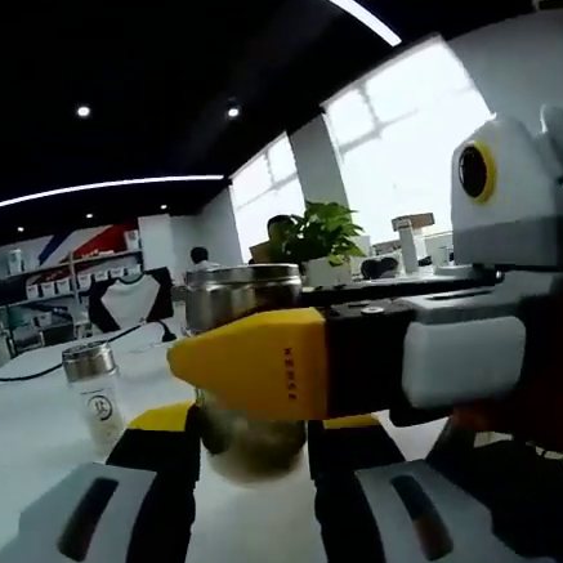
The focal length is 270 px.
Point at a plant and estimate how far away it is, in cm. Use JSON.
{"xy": [314, 235], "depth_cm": 99.3}
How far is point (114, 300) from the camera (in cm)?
120.1
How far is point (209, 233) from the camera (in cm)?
545.5
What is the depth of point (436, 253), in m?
0.71
